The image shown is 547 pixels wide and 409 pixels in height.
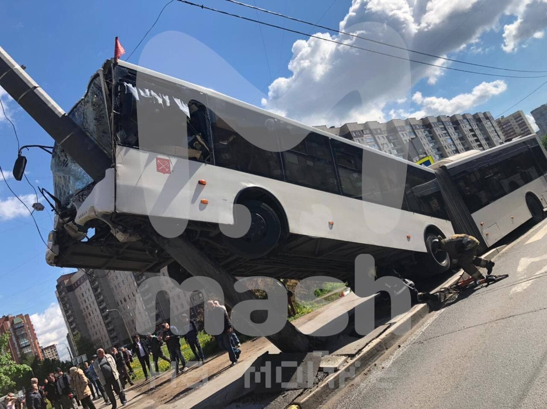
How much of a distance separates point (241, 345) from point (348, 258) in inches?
278

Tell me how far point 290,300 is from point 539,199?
12.1 meters

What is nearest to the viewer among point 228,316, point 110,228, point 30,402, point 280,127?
point 110,228

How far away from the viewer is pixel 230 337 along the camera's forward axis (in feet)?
31.3

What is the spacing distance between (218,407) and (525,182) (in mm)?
16209

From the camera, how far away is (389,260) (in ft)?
34.8

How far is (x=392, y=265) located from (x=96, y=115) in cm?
843

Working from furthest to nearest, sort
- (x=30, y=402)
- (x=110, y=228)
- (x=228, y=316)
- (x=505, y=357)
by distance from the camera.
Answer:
(x=30, y=402) → (x=228, y=316) → (x=110, y=228) → (x=505, y=357)

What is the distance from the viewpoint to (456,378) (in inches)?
175

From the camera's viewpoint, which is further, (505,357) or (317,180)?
(317,180)

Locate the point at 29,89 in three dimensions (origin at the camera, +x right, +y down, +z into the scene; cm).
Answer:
(-382, -181, 602)

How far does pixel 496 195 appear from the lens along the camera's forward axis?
14.7 m

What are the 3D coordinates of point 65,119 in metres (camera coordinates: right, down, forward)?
(-3.17, -1.30, 5.84)

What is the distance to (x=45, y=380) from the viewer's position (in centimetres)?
1438

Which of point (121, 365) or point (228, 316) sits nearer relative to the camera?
point (228, 316)

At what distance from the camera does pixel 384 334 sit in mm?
7102

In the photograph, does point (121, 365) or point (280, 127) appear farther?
point (121, 365)

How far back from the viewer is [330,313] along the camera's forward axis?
13.7 m

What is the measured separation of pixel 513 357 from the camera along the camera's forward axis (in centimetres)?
434

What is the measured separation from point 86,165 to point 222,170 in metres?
1.96

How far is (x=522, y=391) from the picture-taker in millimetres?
3564

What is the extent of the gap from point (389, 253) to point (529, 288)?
3.45 metres

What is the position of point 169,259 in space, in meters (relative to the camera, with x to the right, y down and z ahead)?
(-1.88, 1.00, 6.94)
